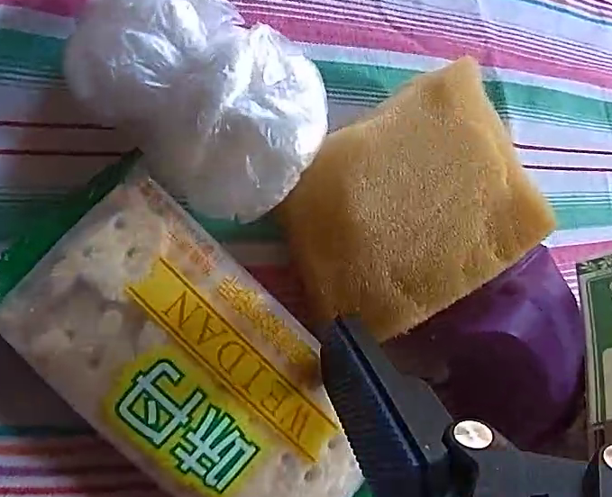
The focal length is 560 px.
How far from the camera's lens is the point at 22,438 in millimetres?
113

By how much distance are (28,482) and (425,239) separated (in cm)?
11.3

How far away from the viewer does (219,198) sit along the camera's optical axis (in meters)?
0.124

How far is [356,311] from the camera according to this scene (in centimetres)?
13.7

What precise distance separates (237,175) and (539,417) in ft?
0.361

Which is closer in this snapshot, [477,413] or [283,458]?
[283,458]

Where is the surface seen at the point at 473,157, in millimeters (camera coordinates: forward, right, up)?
(143, 46, 23)

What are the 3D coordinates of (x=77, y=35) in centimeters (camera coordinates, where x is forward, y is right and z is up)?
(11.7, -5.3, 5.1)

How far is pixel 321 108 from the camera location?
12.6cm

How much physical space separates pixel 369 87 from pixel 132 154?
85mm

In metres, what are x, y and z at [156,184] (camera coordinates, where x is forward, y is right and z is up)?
(0.122, -0.034, 0.015)

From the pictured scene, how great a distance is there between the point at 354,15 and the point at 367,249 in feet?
0.303

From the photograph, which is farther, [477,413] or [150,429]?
[477,413]

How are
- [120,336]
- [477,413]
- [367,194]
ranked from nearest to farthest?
[120,336] → [367,194] → [477,413]

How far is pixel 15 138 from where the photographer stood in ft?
0.409

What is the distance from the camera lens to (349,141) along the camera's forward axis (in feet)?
0.429

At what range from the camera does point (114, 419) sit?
0.108m

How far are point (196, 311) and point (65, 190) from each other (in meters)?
0.048

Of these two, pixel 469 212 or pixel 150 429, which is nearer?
pixel 150 429

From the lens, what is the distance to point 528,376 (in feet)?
0.475

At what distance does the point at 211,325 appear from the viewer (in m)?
0.117

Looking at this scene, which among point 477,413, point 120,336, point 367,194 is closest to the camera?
point 120,336

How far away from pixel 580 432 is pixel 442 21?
155mm
